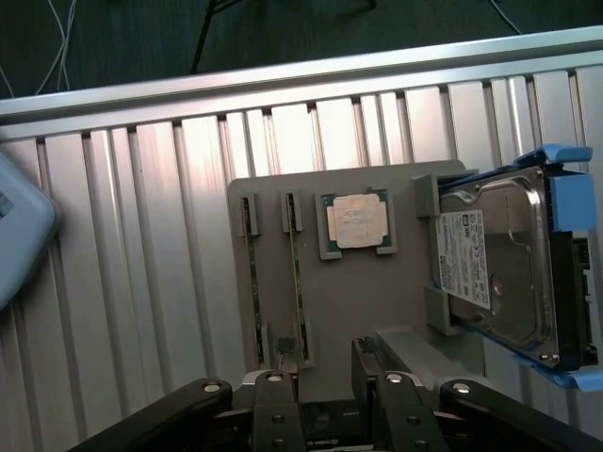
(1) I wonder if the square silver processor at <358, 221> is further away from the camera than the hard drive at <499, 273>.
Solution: Yes.
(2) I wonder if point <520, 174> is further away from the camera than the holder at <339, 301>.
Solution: No.
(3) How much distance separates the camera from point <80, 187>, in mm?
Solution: 321 mm.
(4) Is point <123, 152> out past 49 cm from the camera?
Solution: No.
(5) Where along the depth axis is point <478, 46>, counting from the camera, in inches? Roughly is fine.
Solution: 13 in.
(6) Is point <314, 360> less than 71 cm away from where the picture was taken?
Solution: Yes.
